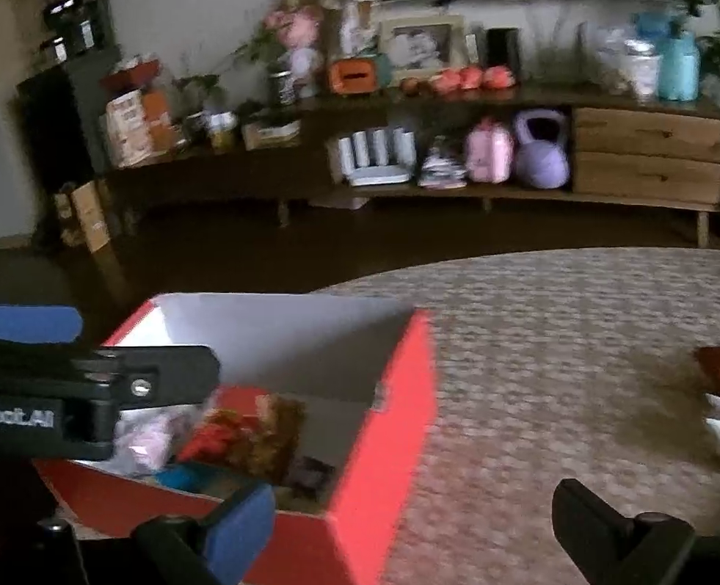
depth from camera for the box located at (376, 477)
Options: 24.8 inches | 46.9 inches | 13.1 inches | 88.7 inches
13.1 inches
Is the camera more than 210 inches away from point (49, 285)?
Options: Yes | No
No
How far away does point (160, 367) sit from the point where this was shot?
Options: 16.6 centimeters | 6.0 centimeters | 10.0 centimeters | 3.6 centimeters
16.6 centimeters
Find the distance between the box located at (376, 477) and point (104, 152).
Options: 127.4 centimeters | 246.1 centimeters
246.1 centimeters
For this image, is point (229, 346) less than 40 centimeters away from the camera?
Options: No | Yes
No
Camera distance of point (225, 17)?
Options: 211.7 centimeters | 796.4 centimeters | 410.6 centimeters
211.7 centimeters
